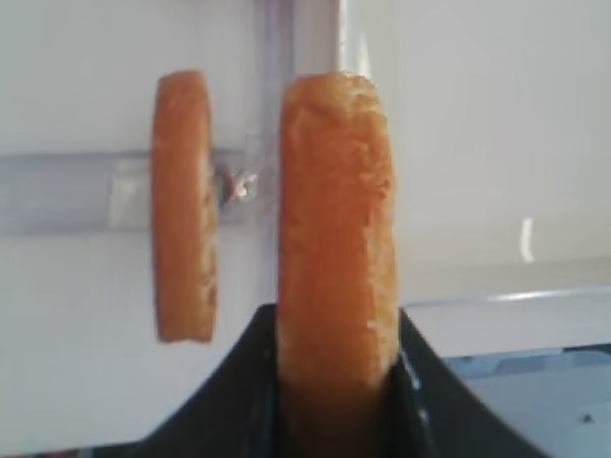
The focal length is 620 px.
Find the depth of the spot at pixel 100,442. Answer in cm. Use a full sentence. Seen from the camera, the spot at pixel 100,442 lies at a depth of 29.3 centimetres.
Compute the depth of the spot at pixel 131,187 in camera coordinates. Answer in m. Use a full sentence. The depth of the spot at pixel 131,187 is 0.231 metres.
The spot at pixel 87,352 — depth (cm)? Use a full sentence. The depth of the spot at pixel 87,352 is 28.4 centimetres.
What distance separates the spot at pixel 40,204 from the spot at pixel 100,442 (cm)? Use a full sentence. Between the spot at pixel 40,204 and the spot at pixel 100,442, the distance is 11.1 centimetres.
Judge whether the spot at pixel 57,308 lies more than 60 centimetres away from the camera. No.
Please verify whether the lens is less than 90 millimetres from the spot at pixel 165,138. No.
